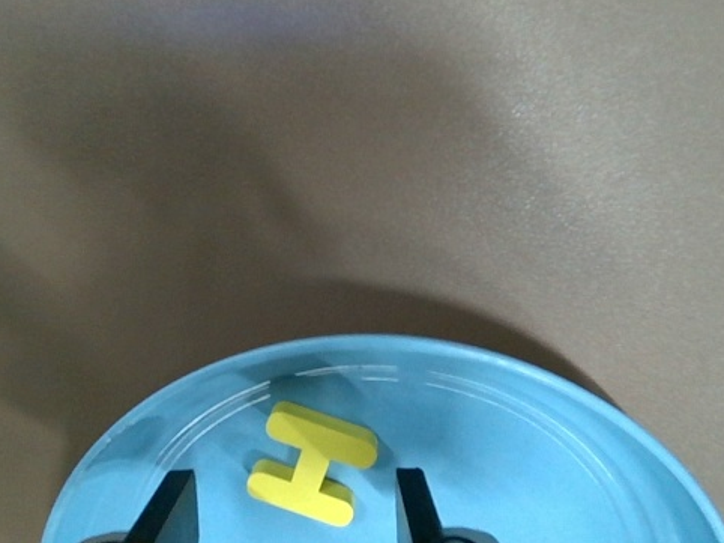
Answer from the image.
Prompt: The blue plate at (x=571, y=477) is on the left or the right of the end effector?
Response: Right.

